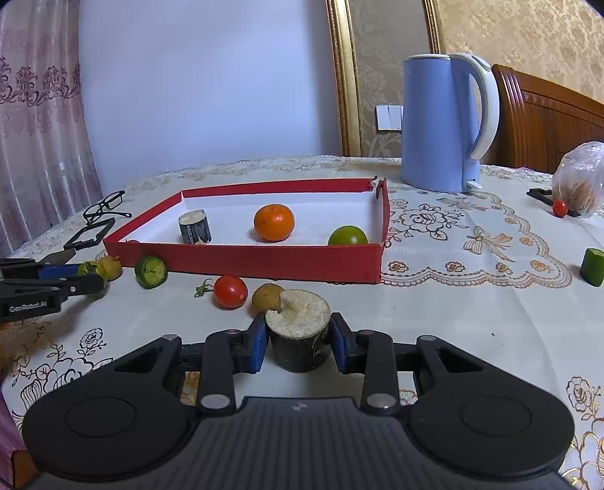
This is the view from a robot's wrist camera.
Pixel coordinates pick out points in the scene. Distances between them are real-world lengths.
Q1. How far would I have to move to get from the point at 222,67 to the point at 194,114 in a straight line?
A1. 22.3 cm

Q2. the depth at the point at 266,139?
A2. 103.7 cm

Q3. Are the camera and the point at 266,195 separated by more than 20 cm?
A3. yes

Q4. Quick one: depth of the point at 108,342?
A4. 18.2 cm

Q5. In this picture, how far from the camera is the point at 179,296?
A5. 23.3 cm

Q6. Which has more distance from the camera: the point at 194,114 or the point at 151,182?
A6. the point at 194,114

